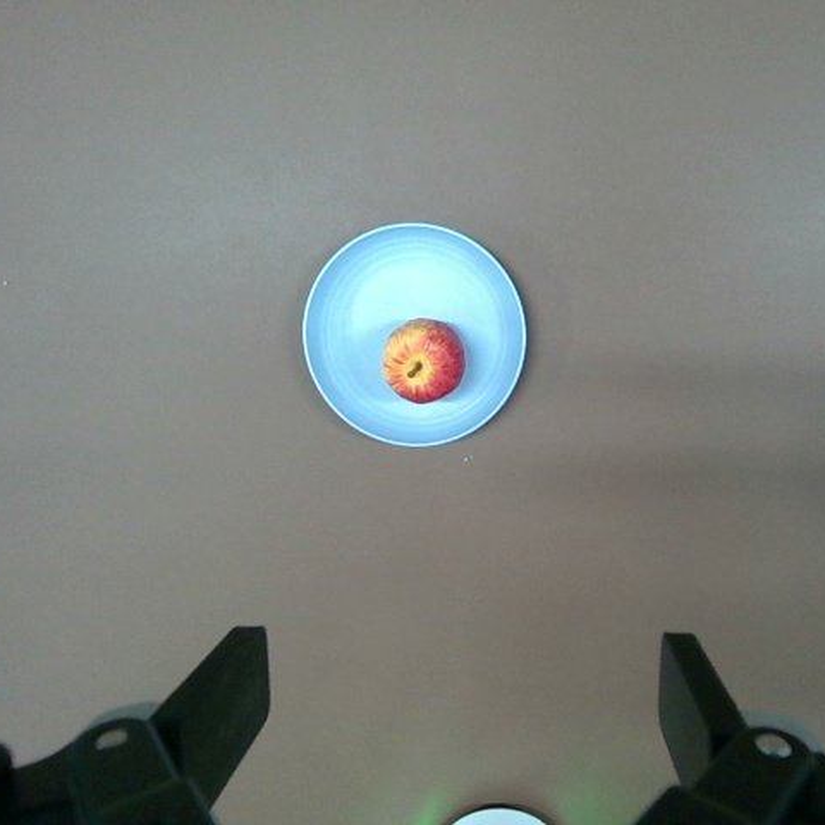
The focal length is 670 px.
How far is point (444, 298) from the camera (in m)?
0.605
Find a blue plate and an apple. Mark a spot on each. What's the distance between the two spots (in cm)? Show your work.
Blue plate: pixel (401, 274), depth ~ 60.1 cm
Apple: pixel (423, 353), depth ~ 55.8 cm
Difference across the image ~ 8.0 cm
Depth difference = 60.1 - 55.8 = 4.3 cm
Distance = sqrt(difference across the image**2 + depth difference**2) = sqrt(8.0**2 + 4.3**2) = 9.1 cm
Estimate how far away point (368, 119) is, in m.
0.583
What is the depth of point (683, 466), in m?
0.644
